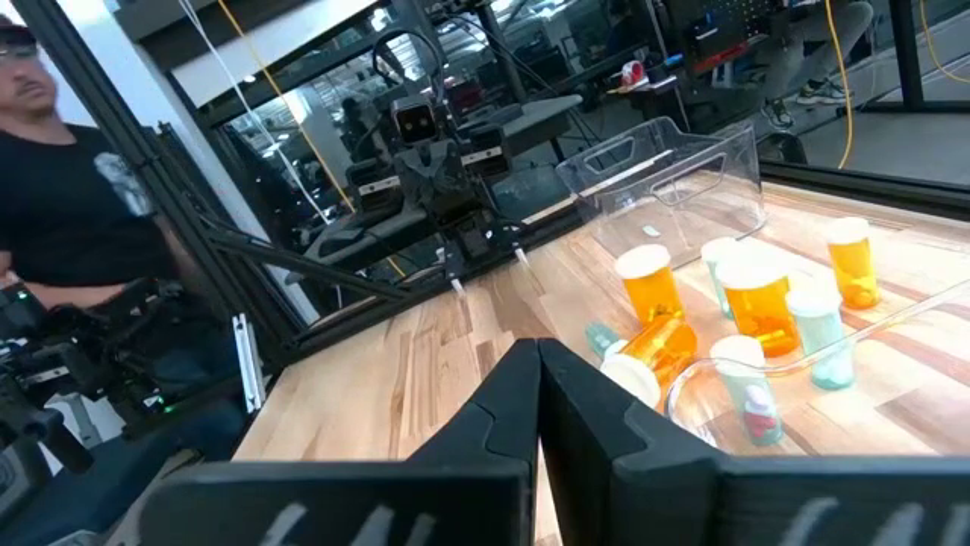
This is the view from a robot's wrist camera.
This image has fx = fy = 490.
From the jaws, how far left or right is the white cap @ (x=641, y=260), in millimetres? A rough figure will do. Answer: right: 110
Give me the depth of the white cap @ (x=641, y=260). Use millimetres. A rough figure will do. Answer: 403
